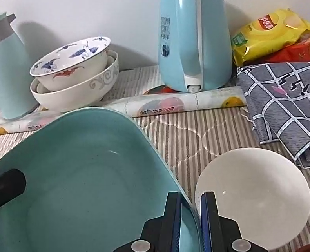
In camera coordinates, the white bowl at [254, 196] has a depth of 26.7 centimeters.
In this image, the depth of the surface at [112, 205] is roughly 14.6 centimeters.
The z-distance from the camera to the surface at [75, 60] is 53.5 centimeters.
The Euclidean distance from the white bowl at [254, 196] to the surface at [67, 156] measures 22.0 centimeters.
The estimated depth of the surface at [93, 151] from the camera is 16.3 centimeters.
